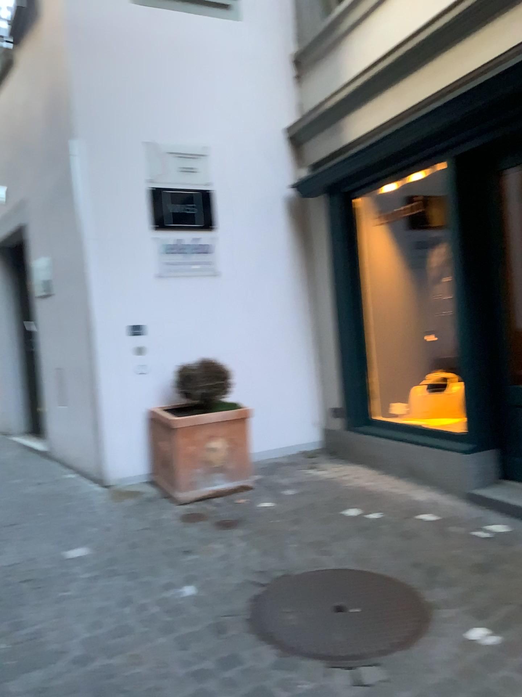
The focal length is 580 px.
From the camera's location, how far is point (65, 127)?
4.06 metres

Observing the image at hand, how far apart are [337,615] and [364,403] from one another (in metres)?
2.42

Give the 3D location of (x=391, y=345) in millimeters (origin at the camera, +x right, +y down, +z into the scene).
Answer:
(1000, 37, 4406)

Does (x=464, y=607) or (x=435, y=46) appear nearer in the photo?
(x=464, y=607)

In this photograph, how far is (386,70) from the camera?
3637 mm

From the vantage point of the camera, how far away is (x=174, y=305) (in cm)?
440

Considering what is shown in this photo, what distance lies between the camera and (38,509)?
3756mm

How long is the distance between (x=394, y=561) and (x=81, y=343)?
251 centimetres

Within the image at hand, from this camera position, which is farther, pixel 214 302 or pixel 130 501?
pixel 214 302

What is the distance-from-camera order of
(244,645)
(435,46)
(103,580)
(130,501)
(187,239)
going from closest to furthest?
1. (244,645)
2. (103,580)
3. (435,46)
4. (130,501)
5. (187,239)

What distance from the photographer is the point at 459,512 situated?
3.22m

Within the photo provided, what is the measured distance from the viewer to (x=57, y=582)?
107 inches

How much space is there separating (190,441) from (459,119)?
8.26 feet

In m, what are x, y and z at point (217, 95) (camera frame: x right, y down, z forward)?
(-0.33, -1.92, 4.54)

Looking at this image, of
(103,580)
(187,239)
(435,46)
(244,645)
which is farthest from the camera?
(187,239)

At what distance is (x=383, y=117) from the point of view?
3.86 metres

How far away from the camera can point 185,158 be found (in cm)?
442

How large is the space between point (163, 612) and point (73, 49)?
12.2 ft

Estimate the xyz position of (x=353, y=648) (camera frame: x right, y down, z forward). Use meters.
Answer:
(0.34, 1.10, 2.08)

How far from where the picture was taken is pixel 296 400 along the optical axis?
15.5ft

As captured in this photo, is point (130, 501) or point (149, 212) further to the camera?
point (149, 212)

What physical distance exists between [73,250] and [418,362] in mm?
2554

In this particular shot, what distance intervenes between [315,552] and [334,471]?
1343 millimetres
